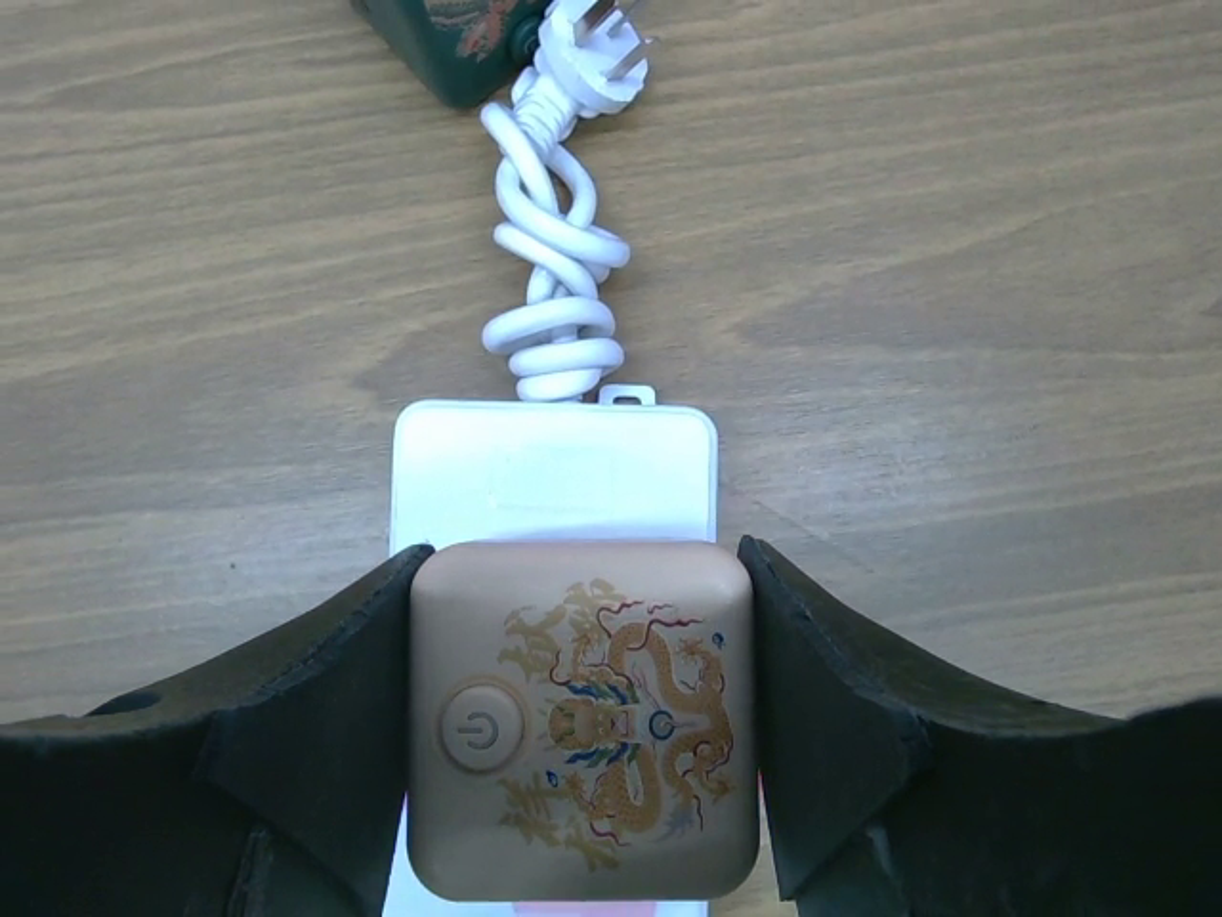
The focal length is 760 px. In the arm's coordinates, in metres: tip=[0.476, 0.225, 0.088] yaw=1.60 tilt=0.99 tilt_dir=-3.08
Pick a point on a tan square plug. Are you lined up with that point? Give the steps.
Tan square plug: pixel (583, 749)
Going straight down, the gripper lands at: (588, 561)
Error right in the image ≈ 0.002 m
Error up in the image ≈ -0.028 m
Image right, in the arm's axes = (cos(yaw), sin(yaw)) = (cos(1.60), sin(1.60)) = (-0.029, 1.000)
Image up, in the arm's axes = (-sin(yaw), cos(yaw)) = (-1.000, -0.029)
Move = error right · image right + error up · image up = 0.002 · (-0.029, 1.000) + (-0.028) · (-1.000, -0.029) = (0.028, 0.003) m
Goal = tip + move = (0.476, 0.225) + (0.028, 0.003) = (0.504, 0.228) m
Length of the move = √(0.028² + 0.003²) = 0.028 m
Lined up (within 0.02 m)? 0.028 ≥ 0.02, so no
